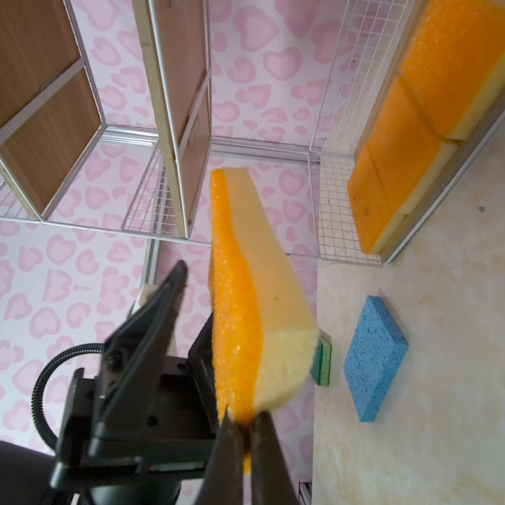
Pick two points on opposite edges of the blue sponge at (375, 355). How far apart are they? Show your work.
True span ≈ 12.3 cm
Edge pixels: (356, 409), (390, 314)
Span in pixels = √((390 − 356)² + (409 − 314)²) = 101 px
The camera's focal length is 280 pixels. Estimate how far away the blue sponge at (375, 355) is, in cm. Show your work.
Distance = focal length × true span ÷ span in pixels = 280 × 12.3 ÷ 101 = 34.1 cm
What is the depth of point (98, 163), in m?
0.751
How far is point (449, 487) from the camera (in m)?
0.217
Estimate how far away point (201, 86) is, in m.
0.332
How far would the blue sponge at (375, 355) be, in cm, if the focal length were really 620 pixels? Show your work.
Distance = focal length × true span ÷ span in pixels = 620 × 12.3 ÷ 101 = 75.5 cm
